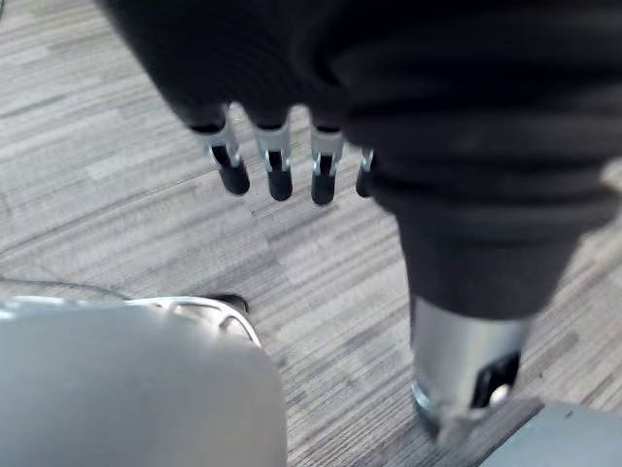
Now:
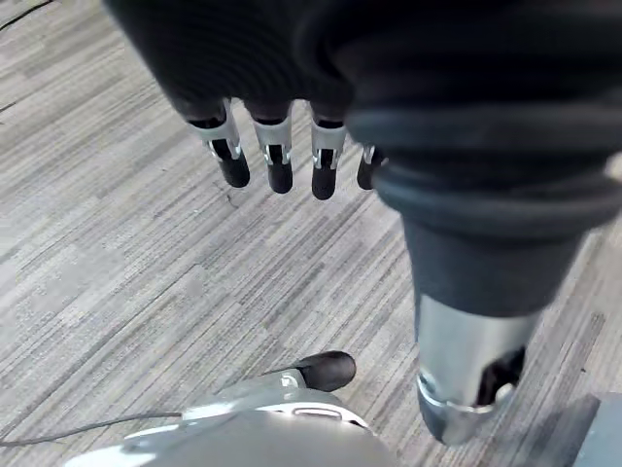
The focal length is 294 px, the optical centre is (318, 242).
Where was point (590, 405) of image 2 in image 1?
[534, 406]
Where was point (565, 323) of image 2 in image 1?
[539, 330]
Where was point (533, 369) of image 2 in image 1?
hidden
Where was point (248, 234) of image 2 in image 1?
hidden
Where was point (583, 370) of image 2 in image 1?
[540, 375]
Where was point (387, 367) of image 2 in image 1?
[364, 308]
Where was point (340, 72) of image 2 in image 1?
on the gripper
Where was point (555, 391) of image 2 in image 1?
hidden
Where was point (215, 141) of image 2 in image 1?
on the gripper
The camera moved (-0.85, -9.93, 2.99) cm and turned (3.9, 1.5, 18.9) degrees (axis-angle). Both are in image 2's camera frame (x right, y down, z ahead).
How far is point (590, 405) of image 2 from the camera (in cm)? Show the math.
Same point in image 1: (534, 406)
Lens distortion: small
Corrected for the turn = (534, 406) rotated by (-3.9, -1.5, -18.9) degrees = (574, 349)
Shift in y = 349 - 405 = -56 px
Pixels from centre = 349 - 242 = 107 px
Depth = (focal length · move down - pixels from centre · move ahead) / shift = (294 · (-9.93) - 107 · 2.99) / (-56) = (-2919.42 - 319.93) / (-56) = -3239.35 / (-56) = 57.8 cm
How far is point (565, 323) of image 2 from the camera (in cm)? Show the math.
Same point in image 1: (539, 330)
Lens distortion: small
Corrected for the turn = (539, 330) rotated by (-3.9, -1.5, -18.9) degrees = (550, 274)
Shift in y = 274 - 323 = -49 px
Pixels from centre = 274 - 242 = 32 px
Depth = (focal length · move down - pixels from centre · move ahead) / shift = (294 · (-9.93) - 32 · 2.99) / (-49) = (-2919.42 - 95.68) / (-49) = -3015.1 / (-49) = 61.5 cm
